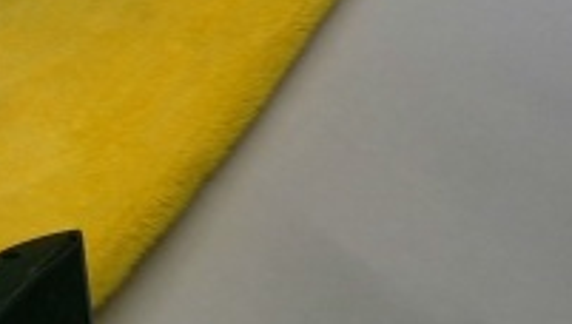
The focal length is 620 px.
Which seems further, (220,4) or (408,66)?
(220,4)

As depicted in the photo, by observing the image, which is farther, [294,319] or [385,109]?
[385,109]

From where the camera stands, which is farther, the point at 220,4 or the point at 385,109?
the point at 220,4

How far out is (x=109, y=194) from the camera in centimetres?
17.9

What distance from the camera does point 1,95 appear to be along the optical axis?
0.712 feet

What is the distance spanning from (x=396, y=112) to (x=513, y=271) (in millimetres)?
62

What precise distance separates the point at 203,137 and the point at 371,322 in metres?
0.074

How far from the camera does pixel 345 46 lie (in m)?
0.211

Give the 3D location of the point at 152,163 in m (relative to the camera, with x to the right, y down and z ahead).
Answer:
(-0.038, 0.001, 0.182)

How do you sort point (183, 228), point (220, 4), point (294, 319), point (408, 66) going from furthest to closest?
1. point (220, 4)
2. point (408, 66)
3. point (183, 228)
4. point (294, 319)

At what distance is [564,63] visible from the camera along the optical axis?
0.609 ft

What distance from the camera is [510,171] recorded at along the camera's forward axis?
0.166 meters

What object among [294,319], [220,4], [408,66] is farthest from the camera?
[220,4]

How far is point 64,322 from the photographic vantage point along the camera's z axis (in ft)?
0.277

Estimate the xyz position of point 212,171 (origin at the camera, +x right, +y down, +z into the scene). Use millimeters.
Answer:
(-22, 3, 186)

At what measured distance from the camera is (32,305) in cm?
7.8

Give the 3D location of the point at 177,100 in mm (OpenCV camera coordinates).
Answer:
(-33, -19, 196)

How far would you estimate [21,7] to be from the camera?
0.245 m

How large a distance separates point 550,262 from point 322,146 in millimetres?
72

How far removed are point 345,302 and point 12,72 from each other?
0.147m

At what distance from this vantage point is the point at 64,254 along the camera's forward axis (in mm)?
86
